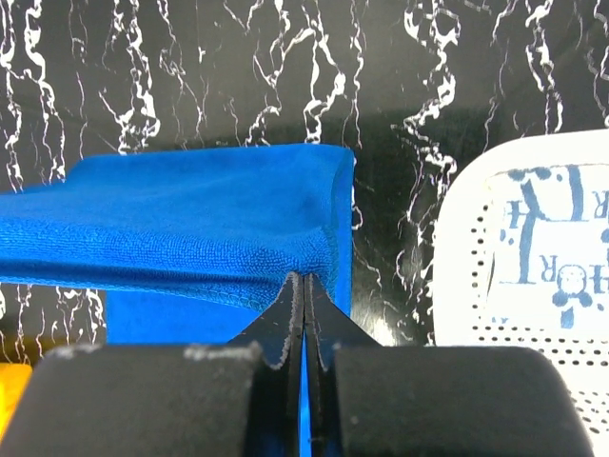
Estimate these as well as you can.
From where the picture was taken, pixel (143, 311) is about 435 mm away.
Going straight from pixel (464, 81) to pixel (143, 311) covers 428 mm.
From the viewpoint of this photo, pixel (232, 137) is 408 mm away.
